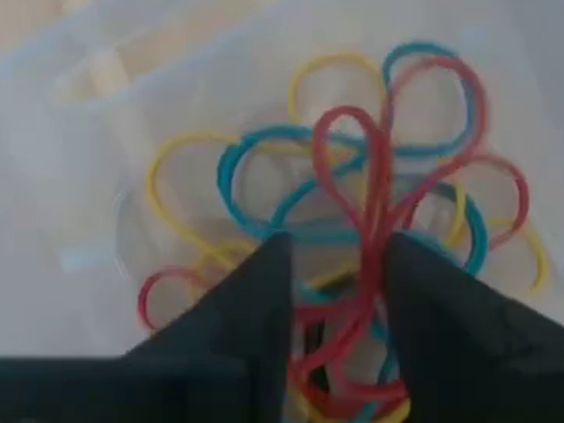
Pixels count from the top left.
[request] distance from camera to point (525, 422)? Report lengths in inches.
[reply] 2.3 inches
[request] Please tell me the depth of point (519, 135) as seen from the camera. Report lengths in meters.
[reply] 0.147 meters
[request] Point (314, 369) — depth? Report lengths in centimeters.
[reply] 12.7 centimeters
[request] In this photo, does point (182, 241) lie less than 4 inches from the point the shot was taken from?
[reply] no
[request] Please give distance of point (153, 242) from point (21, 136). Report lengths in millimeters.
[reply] 55 millimeters
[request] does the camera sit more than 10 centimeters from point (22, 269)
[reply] yes
